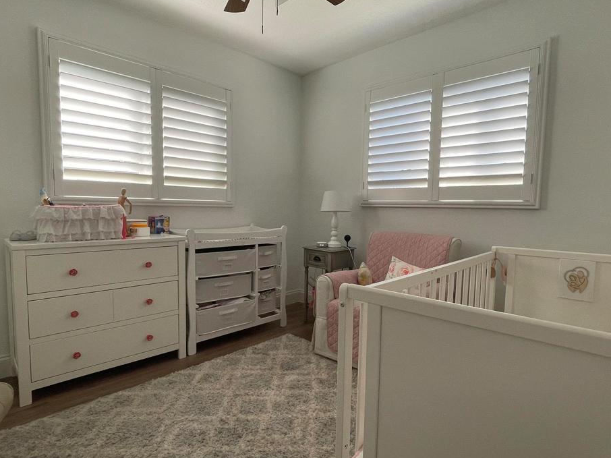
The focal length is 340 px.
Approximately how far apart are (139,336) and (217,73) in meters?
2.29

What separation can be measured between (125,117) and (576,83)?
3016 millimetres

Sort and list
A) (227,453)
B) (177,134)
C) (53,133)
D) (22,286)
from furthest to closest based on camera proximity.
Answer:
(177,134) > (53,133) > (22,286) > (227,453)

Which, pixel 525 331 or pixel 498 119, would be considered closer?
pixel 525 331

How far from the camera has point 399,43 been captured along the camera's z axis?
291 cm

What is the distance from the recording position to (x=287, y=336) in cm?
277

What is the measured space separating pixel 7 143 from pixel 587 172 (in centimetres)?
352

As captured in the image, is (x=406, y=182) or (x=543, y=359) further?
(x=406, y=182)

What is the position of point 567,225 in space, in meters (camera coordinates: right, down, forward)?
(1.65, -0.02, 2.10)

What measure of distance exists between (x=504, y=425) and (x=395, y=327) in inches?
11.0

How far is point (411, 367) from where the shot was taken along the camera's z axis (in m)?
0.79

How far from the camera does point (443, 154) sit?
103 inches

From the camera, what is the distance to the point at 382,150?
118 inches

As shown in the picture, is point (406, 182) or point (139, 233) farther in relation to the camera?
point (406, 182)

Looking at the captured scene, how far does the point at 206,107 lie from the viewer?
299 cm

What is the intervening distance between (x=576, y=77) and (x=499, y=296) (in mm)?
1444

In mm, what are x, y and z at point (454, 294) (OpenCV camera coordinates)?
(663, 292, 1483)

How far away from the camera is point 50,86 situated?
2.17 meters

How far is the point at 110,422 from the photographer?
5.39 feet

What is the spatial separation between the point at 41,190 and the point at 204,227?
120 centimetres

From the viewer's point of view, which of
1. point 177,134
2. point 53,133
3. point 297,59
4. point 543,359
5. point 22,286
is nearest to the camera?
point 543,359

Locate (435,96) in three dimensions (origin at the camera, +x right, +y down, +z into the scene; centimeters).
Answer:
(103, -104, 265)

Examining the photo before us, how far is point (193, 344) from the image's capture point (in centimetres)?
244
